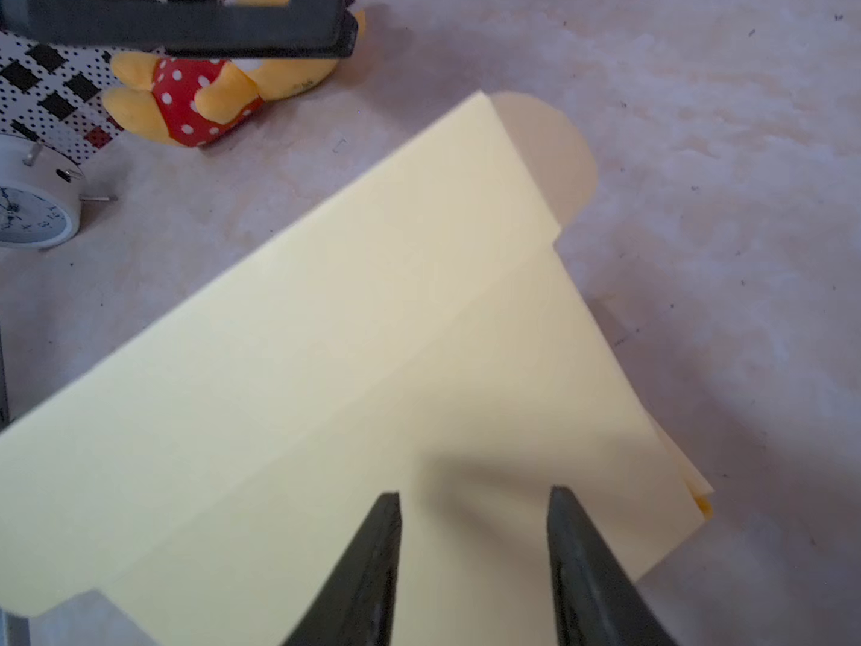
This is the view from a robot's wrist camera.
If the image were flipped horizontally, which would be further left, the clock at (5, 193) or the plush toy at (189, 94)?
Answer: The plush toy.
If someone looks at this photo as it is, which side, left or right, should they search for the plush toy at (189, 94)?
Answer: Left.
